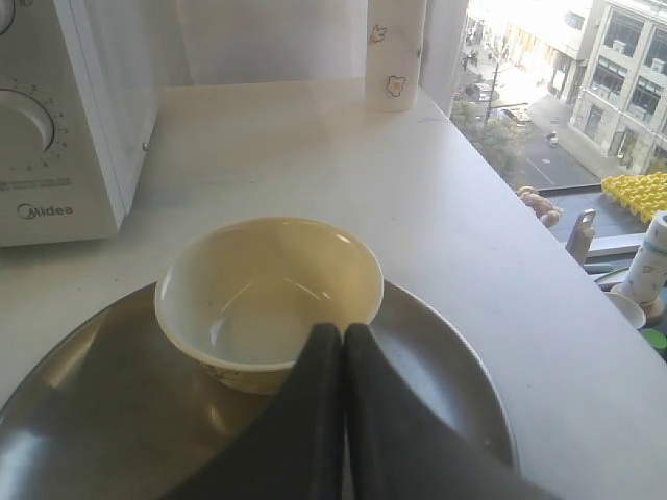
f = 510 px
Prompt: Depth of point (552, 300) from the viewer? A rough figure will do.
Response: 15 inches.

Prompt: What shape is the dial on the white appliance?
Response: The dial is round.

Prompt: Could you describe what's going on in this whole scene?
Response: A cream-coloured bowl sits on a dark, round tray-like surface on a pale tabletop, with dark gripper fingers reaching in from the bottom edge. A white appliance with a dial stands at the left. On the right, a window looks out over a street and buildings, with various small items near it.

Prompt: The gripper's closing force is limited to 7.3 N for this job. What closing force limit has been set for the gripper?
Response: 7.3 N

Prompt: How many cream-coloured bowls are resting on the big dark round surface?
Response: Just one.

